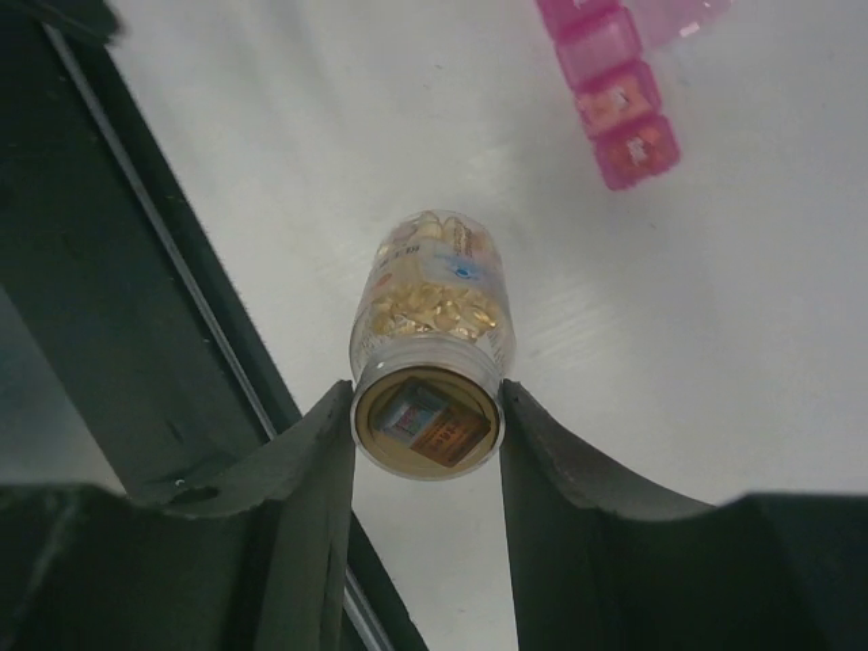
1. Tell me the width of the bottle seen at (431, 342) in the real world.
approximately 48 mm
